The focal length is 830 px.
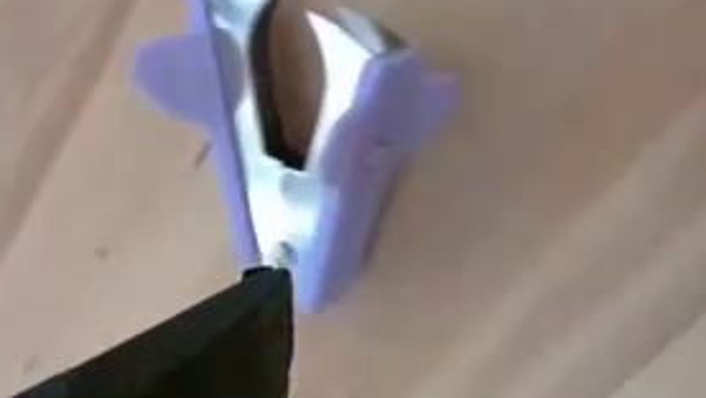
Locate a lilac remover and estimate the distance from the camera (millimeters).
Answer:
(294, 156), 143 millimeters

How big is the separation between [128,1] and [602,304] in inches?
3.99

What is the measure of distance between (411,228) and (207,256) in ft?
0.15

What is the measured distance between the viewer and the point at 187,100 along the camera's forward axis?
142 millimetres

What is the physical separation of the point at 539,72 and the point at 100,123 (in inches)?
3.52

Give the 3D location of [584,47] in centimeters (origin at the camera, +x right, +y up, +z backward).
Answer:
(3.6, 2.3, -12.2)

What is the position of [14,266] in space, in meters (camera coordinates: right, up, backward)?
(-0.072, -0.014, -0.196)

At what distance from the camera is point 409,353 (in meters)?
0.15

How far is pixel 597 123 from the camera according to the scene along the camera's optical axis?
4.92 inches

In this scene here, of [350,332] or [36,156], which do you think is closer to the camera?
[350,332]

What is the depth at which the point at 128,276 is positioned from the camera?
18.1 centimetres

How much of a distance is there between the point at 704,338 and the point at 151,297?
11.0 centimetres

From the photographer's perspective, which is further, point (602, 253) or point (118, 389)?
point (602, 253)

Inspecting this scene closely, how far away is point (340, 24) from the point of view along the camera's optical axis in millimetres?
125

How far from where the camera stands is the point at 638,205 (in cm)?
12.6

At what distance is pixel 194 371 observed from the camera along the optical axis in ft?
0.27

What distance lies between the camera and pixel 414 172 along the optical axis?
0.469 ft

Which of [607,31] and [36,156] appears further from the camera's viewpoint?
[36,156]
